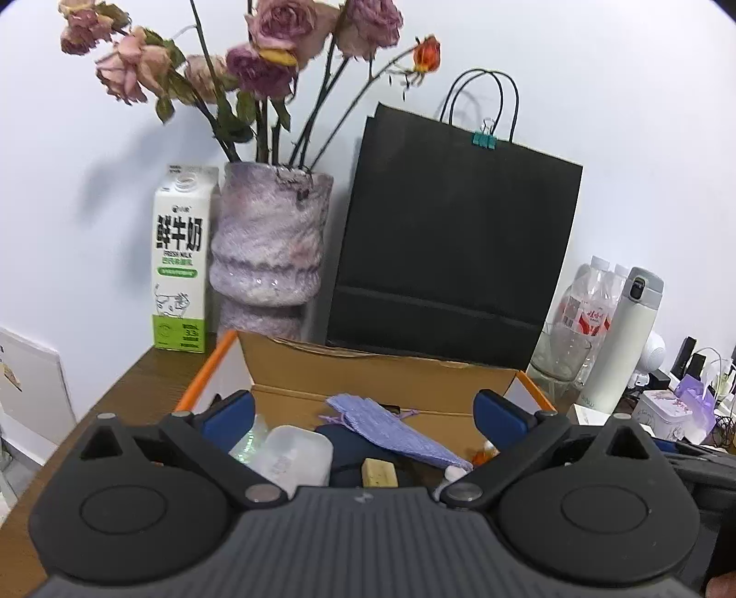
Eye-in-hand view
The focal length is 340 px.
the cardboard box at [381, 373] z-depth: 36.9 cm
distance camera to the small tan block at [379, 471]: 22.2 cm
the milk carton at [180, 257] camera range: 36.3 cm
